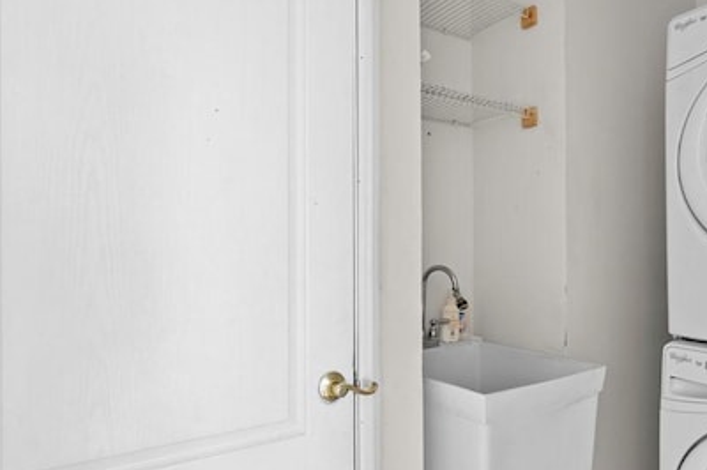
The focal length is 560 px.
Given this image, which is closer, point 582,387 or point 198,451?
point 198,451

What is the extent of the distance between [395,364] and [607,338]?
3.02 feet

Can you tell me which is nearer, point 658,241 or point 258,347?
point 258,347

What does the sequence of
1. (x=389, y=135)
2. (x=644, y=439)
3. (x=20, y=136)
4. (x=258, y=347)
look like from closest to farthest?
1. (x=20, y=136)
2. (x=258, y=347)
3. (x=389, y=135)
4. (x=644, y=439)

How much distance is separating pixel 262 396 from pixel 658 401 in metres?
1.60

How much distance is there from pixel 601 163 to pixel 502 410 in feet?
3.22

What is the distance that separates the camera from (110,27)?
946mm

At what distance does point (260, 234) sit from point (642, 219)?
1489mm

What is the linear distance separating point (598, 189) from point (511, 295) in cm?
45

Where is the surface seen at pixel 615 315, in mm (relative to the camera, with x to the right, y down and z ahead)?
(893, 274, 1840)

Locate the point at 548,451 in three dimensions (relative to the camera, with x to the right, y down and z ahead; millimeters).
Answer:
(492, 545, 1360)

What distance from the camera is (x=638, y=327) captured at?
6.27 feet

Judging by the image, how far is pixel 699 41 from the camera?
152 cm

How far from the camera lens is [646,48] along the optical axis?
1.97 metres

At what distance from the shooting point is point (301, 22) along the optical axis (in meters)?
1.13

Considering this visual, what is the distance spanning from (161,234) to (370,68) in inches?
22.1

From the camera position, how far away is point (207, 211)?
102 cm

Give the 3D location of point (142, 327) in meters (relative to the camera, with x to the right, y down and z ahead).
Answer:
(-0.35, 0.16, 0.96)

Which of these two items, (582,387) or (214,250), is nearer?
(214,250)

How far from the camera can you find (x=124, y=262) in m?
0.95

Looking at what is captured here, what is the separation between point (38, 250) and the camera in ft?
2.89

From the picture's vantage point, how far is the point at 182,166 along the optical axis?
100cm

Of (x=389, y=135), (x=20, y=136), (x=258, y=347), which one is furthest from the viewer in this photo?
(x=389, y=135)
